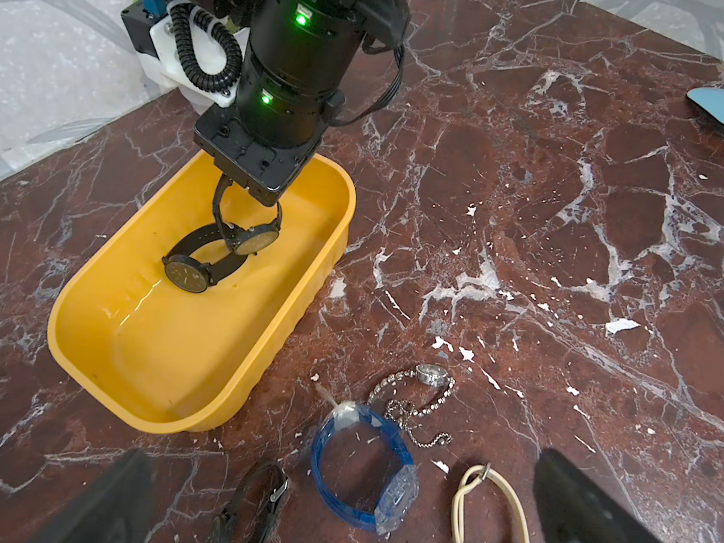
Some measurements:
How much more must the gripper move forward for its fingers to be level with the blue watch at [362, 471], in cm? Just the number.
12.6
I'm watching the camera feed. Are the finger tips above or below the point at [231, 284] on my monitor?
below
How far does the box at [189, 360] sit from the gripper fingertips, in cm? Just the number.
27.5
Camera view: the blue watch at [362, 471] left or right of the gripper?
right
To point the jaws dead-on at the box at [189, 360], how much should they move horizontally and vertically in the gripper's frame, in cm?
left 13.2 / down 14.2
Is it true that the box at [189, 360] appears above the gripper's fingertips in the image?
yes
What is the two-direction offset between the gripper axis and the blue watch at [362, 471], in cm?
right 1.2 / down 18.0
